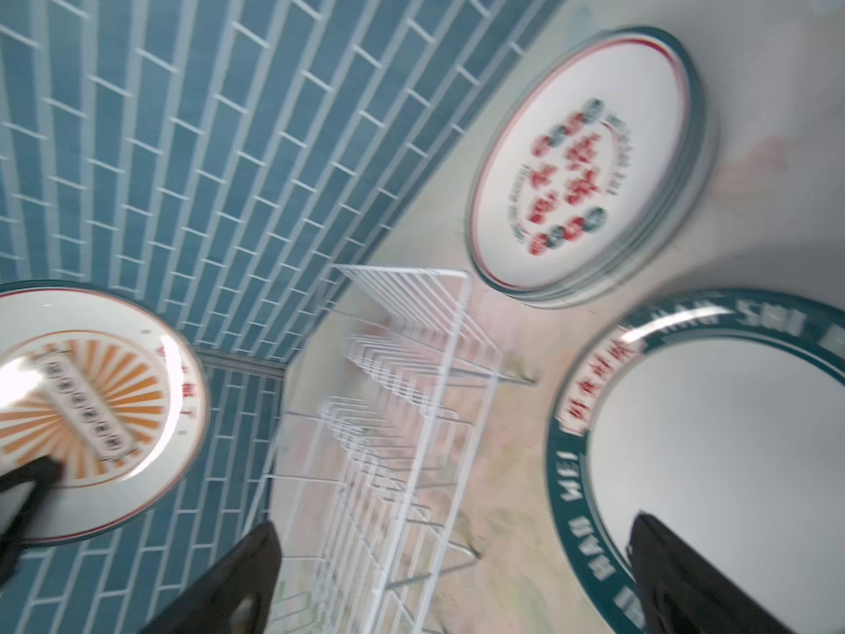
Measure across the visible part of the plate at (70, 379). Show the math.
Actual size ~ 17.2 cm
Edges: (71, 285), (71, 539)
Size in pixels = 539 - 285 = 254 px
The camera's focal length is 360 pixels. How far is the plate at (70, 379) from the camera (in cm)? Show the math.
Depth = focal length * actual size / size in pixels = 360 * 17.2 / 254 = 24.4 cm
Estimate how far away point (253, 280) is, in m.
0.754
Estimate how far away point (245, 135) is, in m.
0.522
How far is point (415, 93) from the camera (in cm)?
51.1
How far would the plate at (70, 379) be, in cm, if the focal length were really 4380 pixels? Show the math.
Depth = focal length * actual size / size in pixels = 4380 * 17.2 / 254 = 296.6 cm
